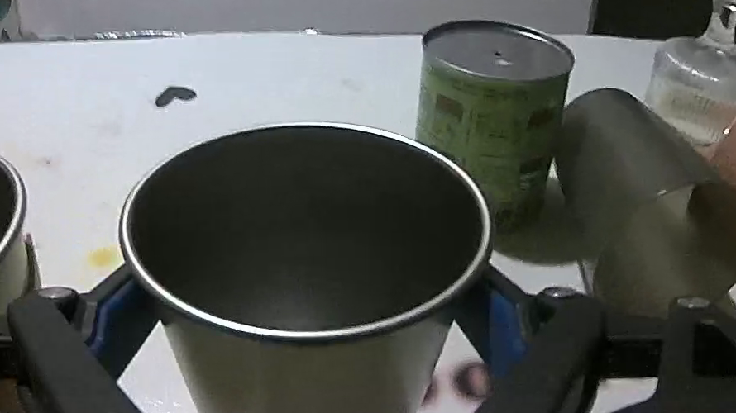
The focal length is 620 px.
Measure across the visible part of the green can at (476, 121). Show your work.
Physical size ≈ 6.6 cm
Edges: (418, 108), (556, 139)
Size in pixels = √((556 - 418)² + (139 - 108)²) = 141 px
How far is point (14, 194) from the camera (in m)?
0.138
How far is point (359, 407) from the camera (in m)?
0.117
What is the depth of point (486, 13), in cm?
110.3
